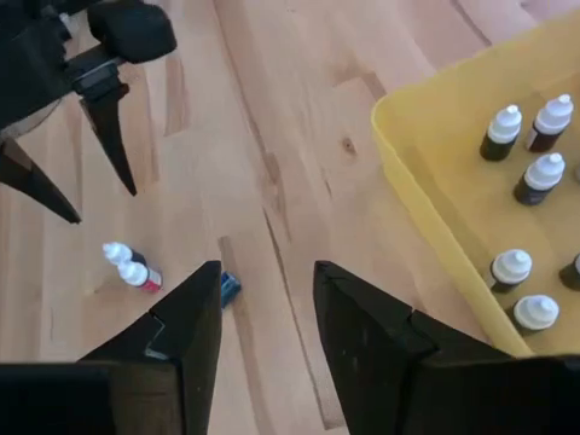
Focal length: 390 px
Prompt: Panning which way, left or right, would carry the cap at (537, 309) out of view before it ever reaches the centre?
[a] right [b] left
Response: b

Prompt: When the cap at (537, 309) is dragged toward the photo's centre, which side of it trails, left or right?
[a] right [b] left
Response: a

